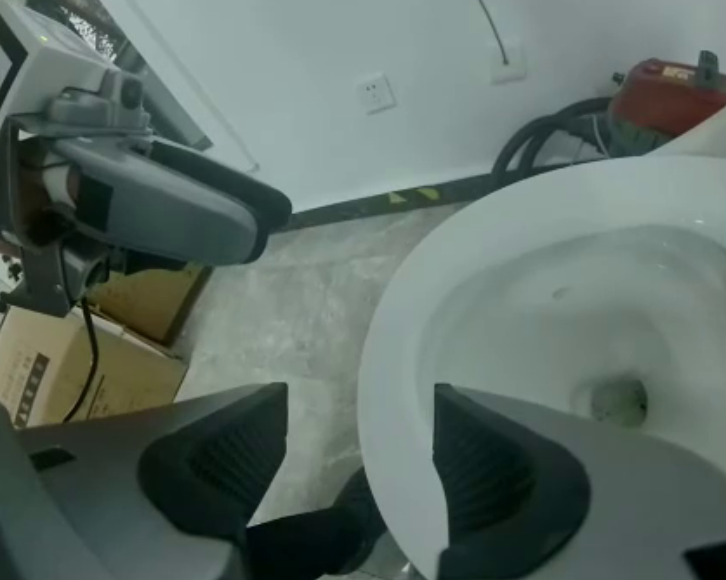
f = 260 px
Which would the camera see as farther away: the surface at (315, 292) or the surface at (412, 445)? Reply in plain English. The surface at (315, 292) lies farther out.
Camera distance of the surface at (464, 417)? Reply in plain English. Approximately 7.6cm.
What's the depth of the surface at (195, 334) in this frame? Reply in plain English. Depth: 105.6cm.
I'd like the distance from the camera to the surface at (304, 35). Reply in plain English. 46.4cm from the camera.
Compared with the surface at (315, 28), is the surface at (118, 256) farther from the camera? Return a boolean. False
